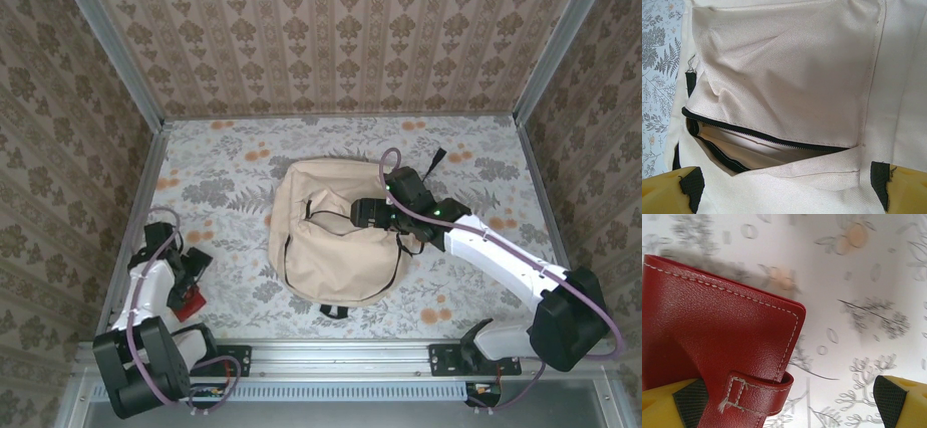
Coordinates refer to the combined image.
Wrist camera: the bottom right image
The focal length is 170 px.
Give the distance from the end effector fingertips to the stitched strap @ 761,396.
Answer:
16 millimeters.
